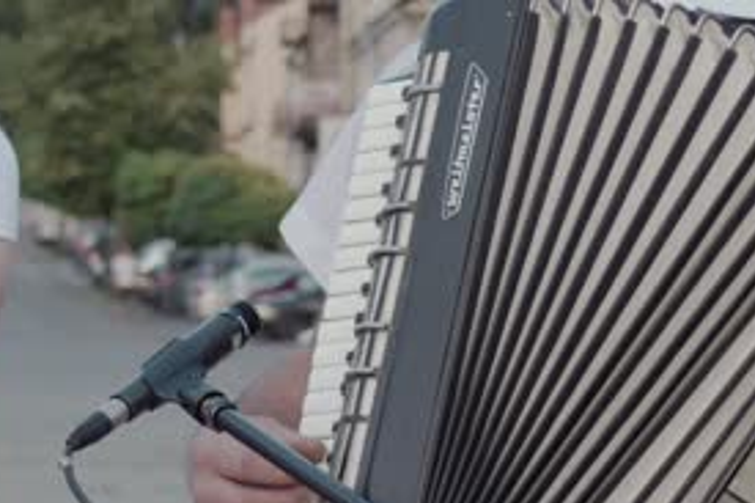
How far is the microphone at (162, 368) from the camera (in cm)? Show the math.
Edge pixels: (65, 440), (260, 323)
Physical size across the view ≈ 20.5 cm
Size in the image = √((260 - 65)² + (440 - 323)²) = 227 px
Focal length ≈ 2560 px
Depth = focal length · physical size / size in the image = 2560 · 20.5 / 227 = 231.2 cm
